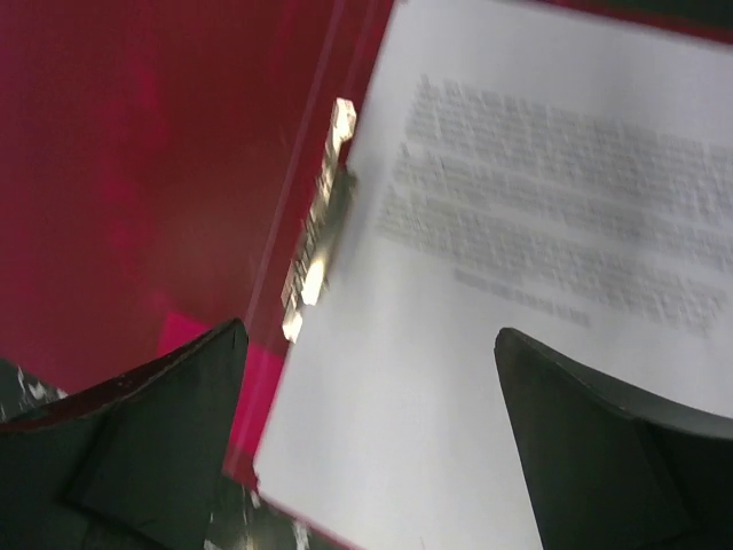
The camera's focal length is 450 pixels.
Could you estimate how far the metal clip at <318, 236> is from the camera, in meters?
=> 0.249 meters
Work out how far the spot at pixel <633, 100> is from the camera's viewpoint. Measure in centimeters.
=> 19.7 centimeters
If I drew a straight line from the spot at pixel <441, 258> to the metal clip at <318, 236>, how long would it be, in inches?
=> 2.7 inches
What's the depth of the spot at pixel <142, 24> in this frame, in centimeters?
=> 27.6 centimeters
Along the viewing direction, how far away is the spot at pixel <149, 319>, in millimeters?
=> 300 millimeters
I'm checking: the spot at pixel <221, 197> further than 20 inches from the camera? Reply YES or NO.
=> NO
